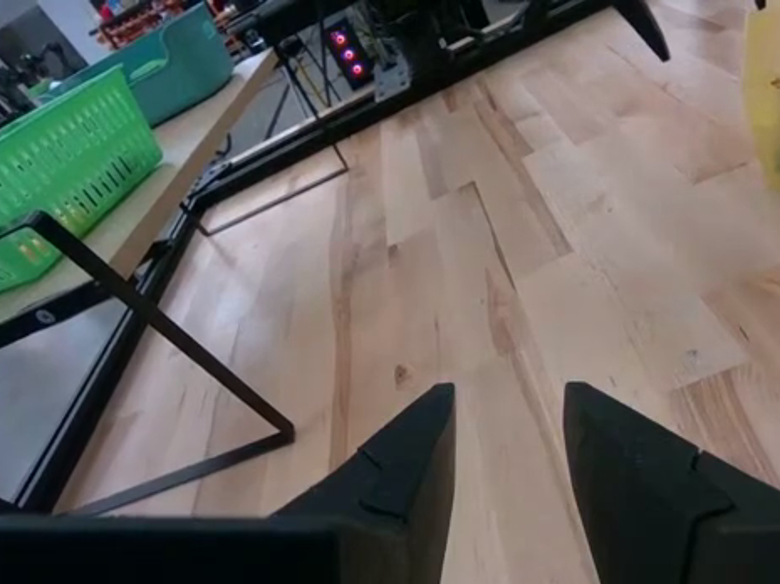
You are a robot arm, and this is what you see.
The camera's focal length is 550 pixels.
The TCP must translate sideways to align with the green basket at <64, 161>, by 22.0 cm left.
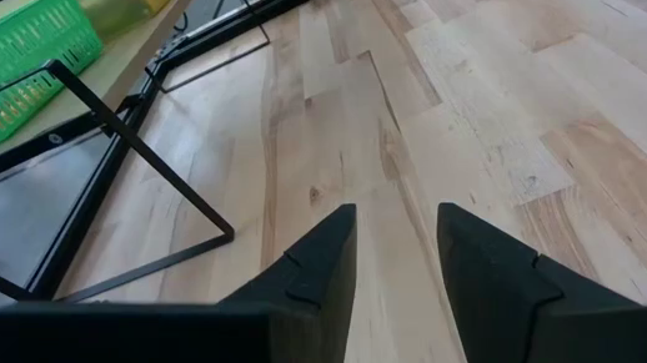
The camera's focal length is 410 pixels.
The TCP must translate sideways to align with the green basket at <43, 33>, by 22.4 cm left.
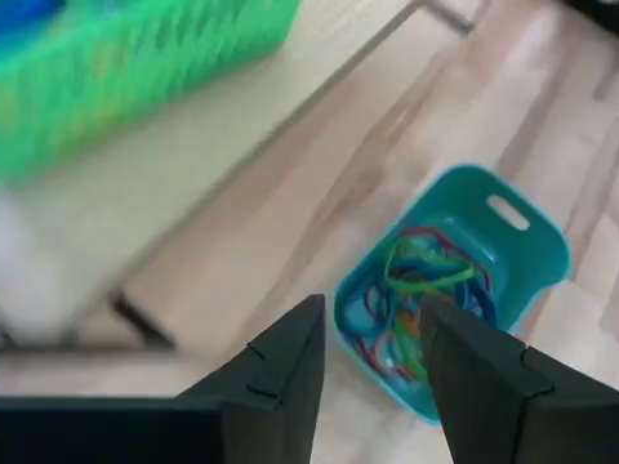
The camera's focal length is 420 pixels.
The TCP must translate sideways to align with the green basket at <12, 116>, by 9.6 cm left.
